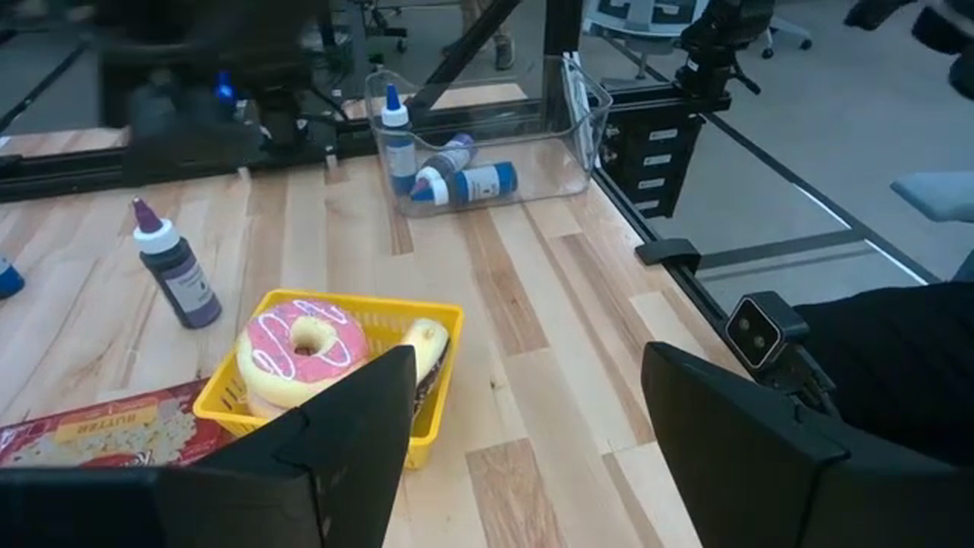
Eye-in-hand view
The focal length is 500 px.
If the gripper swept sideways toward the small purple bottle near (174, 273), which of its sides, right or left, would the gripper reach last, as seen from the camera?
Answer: left
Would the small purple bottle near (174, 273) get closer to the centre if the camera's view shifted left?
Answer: yes
